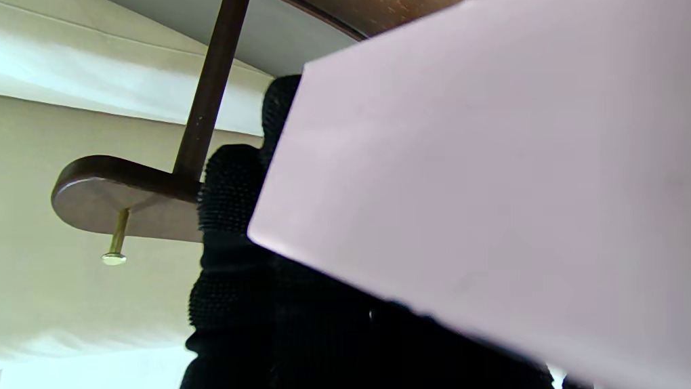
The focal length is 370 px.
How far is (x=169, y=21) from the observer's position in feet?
1.211

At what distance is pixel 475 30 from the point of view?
0.066 meters

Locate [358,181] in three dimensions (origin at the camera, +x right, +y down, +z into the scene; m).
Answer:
(0.003, -0.003, 0.074)

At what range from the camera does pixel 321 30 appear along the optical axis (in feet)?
1.044

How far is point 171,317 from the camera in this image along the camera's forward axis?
0.358 m

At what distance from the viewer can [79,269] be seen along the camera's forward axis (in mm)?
331

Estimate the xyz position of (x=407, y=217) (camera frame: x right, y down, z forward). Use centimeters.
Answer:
(1.1, 0.4, 6.4)

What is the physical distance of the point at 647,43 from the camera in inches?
1.82

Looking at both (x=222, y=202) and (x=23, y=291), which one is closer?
(x=222, y=202)

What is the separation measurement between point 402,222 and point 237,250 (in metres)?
0.049

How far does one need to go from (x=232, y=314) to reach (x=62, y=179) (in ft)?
0.475

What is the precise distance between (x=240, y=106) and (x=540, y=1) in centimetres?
40.1

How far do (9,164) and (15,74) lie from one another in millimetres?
73

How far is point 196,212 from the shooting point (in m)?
0.210

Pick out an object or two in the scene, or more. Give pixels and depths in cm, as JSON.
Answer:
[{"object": "box", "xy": [555, 182], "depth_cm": 5.0}]

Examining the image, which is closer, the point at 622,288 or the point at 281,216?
the point at 622,288

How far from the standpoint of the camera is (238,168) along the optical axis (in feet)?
0.320

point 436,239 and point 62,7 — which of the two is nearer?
point 436,239
